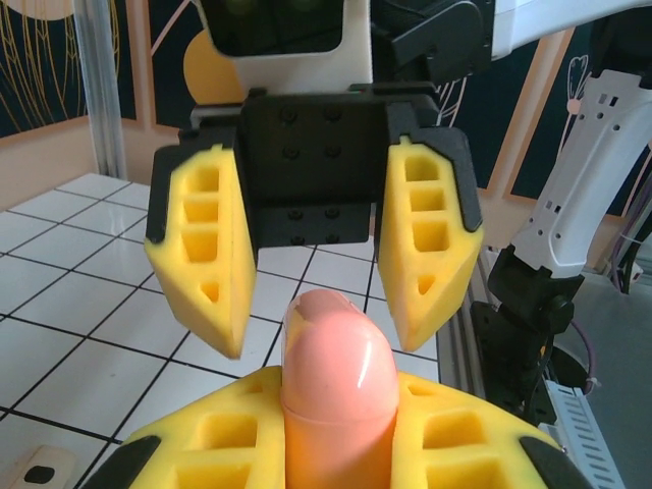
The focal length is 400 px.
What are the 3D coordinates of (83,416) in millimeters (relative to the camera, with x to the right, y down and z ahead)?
(-222, 156, 368)

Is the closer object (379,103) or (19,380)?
(379,103)

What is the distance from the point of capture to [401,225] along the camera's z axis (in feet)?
0.389

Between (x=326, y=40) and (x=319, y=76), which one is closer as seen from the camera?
(x=326, y=40)

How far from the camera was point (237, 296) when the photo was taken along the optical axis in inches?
4.64

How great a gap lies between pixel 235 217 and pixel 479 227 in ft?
0.241

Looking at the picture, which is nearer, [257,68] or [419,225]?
[419,225]

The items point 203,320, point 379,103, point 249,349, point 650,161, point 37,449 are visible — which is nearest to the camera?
point 203,320

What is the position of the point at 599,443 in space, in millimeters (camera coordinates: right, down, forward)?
(291, 208, 421)

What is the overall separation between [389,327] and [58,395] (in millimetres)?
377

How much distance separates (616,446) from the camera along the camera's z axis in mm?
424

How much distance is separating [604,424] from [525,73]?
515 millimetres

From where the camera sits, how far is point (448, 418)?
0.071 m

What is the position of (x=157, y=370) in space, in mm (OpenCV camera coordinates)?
(-176, 131, 424)

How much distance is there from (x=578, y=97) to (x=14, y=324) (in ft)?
2.786

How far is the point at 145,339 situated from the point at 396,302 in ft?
1.356

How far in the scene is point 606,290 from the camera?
70.5cm

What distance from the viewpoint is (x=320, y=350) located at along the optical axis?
0.225ft

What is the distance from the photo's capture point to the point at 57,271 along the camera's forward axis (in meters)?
0.537

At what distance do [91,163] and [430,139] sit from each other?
34.23 inches

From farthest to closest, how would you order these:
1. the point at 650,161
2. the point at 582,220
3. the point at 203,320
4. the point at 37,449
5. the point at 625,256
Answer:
the point at 625,256, the point at 650,161, the point at 582,220, the point at 37,449, the point at 203,320

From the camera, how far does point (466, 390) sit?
465mm

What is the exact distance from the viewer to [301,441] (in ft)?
0.219
